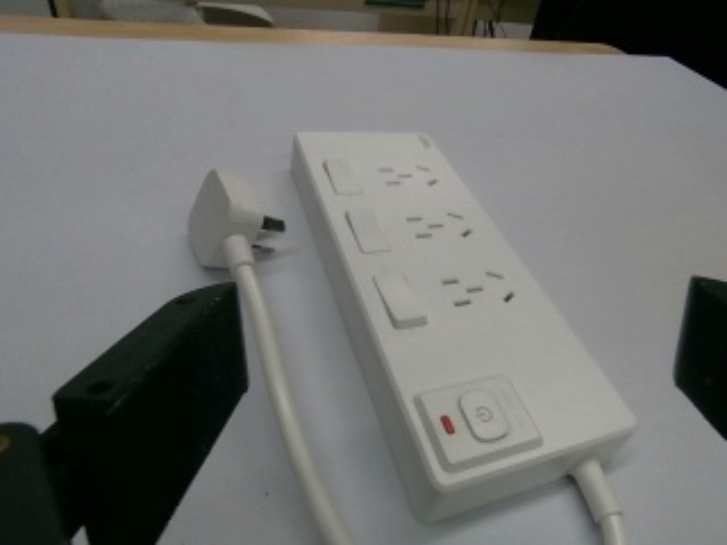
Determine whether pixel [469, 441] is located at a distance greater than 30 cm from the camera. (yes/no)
No.
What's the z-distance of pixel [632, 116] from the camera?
~46.3 cm.
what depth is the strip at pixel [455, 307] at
~20.3 cm.
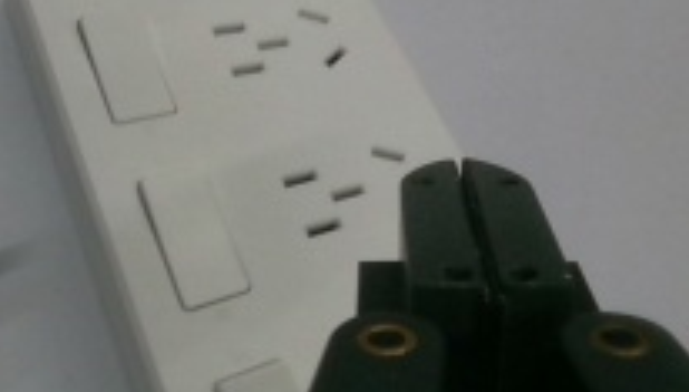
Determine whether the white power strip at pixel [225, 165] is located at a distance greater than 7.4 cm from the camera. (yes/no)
Yes.
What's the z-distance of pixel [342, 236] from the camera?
~15.7 cm.
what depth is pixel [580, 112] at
~23.5 cm.
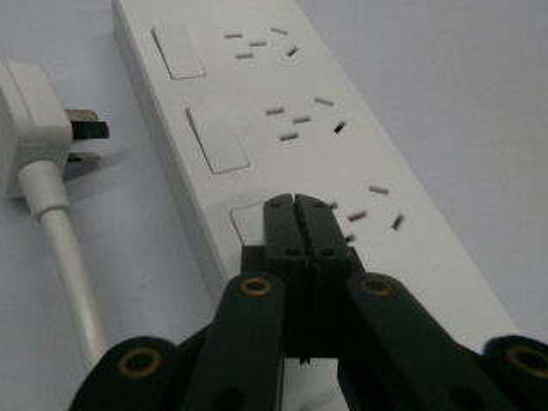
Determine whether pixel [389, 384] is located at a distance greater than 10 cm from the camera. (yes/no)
No.
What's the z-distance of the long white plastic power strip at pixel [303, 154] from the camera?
~13.9 cm.
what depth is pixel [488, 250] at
~17.1 cm.
